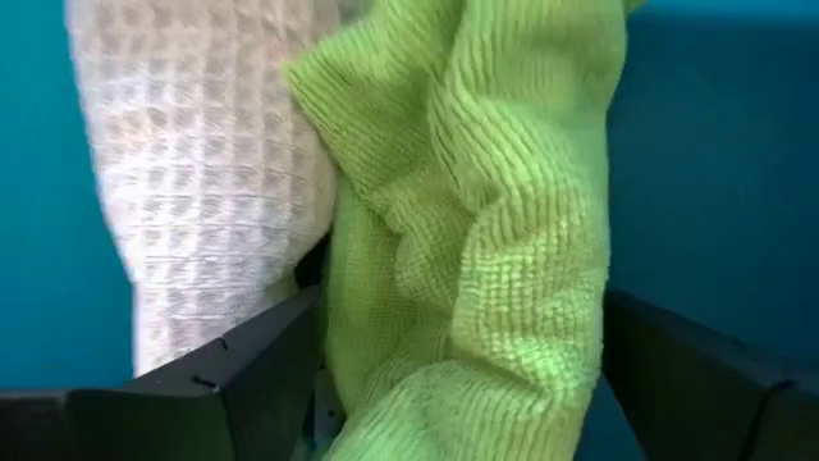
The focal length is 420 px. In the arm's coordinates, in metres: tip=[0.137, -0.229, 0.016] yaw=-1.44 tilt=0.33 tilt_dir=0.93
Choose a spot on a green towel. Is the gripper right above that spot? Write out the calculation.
Green towel: at (486, 231)
Spot straight below the gripper: (467, 278)
Gap right in the image ≈ 0.011 m
Gap up in the image ≈ 0.023 m
Image right, in the arm's axes = (cos(yaw), sin(yaw)) = (cos(-1.44), sin(-1.44)) = (0.130, -0.991)
Image up, in the arm's axes = (-sin(yaw), cos(yaw)) = (0.991, 0.130)
Move = gap right × image right + gap up × image up = 0.011 × (0.130, -0.991) + 0.023 × (0.991, 0.130) = (0.024, -0.008) m
New position = tip + move = (0.137, -0.229) + (0.024, -0.008) = (0.161, -0.237) m
Distance to move = √(0.024² + (-0.008)²) = 0.025 m
Lined up (within 0.02 m)? 0.025 ≥ 0.02, so no
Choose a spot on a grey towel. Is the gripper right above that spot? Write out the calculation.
Grey towel: at (205, 167)
Spot straight below the gripper: (467, 278)
Gap right in the image ≈ -0.065 m
Gap up in the image ≈ 0.037 m
Image right, in the arm's axes = (cos(yaw), sin(yaw)) = (cos(-1.44), sin(-1.44)) = (0.130, -0.991)
Image up, in the arm's axes = (-sin(yaw), cos(yaw)) = (0.991, 0.130)
Move = gap right × image right + gap up × image up = -0.065 × (0.130, -0.991) + 0.037 × (0.991, 0.130) = (0.028, 0.069) m
New position = tip + move = (0.137, -0.229) + (0.028, 0.069) = (0.165, -0.160) m
Distance to move = √(0.028² + 0.069²) = 0.074 m
Lined up (within 0.02 m)? 0.074 ≥ 0.02, so no
